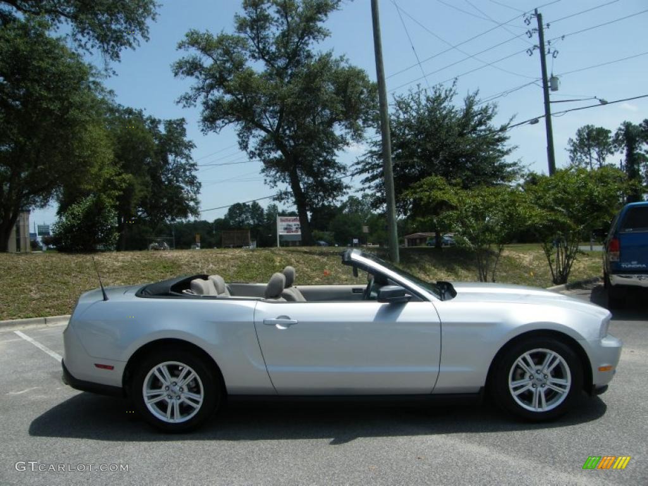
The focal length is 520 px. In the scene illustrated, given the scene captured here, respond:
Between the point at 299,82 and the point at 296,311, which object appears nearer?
the point at 296,311

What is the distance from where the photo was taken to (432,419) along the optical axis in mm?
4352

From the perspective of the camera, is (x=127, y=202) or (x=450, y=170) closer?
(x=450, y=170)

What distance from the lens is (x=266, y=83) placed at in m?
21.5

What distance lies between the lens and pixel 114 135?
113 ft

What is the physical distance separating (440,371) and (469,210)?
1007 cm

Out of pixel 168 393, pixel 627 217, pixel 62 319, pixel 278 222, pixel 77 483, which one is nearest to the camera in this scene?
pixel 77 483

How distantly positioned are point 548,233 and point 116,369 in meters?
13.4

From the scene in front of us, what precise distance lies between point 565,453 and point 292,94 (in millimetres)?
19483

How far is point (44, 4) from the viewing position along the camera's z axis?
1791 centimetres

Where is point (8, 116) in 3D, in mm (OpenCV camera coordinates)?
(-9045, -3620, 14883)

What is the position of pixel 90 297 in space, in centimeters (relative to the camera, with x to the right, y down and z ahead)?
(-207, 48, 459)

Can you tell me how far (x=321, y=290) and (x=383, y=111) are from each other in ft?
31.0

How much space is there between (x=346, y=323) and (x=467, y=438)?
4.09ft

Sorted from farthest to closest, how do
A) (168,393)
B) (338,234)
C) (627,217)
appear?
(338,234)
(627,217)
(168,393)

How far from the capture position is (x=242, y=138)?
80.2ft

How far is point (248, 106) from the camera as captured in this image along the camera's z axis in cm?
2214

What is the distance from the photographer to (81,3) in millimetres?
18125

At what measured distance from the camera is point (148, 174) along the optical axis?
150ft

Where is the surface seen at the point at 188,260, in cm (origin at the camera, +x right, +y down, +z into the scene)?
(-404, 52, 1546)

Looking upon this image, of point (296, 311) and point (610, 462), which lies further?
point (296, 311)

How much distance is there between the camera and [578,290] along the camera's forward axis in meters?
14.6

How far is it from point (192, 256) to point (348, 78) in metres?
11.0
